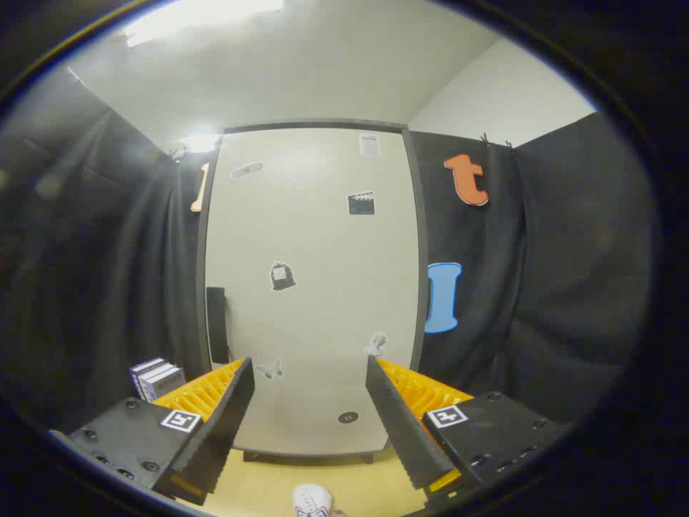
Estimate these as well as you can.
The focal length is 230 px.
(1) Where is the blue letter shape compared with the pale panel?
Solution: It is on the dark curtain, just to the right of the pale panel.
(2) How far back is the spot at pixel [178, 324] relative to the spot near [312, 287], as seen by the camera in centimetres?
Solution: 53.7 cm
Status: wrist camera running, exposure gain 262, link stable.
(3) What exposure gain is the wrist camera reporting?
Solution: 262
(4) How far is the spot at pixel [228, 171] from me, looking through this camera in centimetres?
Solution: 36.1 cm
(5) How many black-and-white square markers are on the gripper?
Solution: Two
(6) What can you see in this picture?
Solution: A pale door-like panel with stickers, dark curtains, colourful letter shapes, a white shoe-like object, some boxes and a gripper with yellow parts.
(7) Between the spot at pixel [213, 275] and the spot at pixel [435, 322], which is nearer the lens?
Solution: the spot at pixel [213, 275]
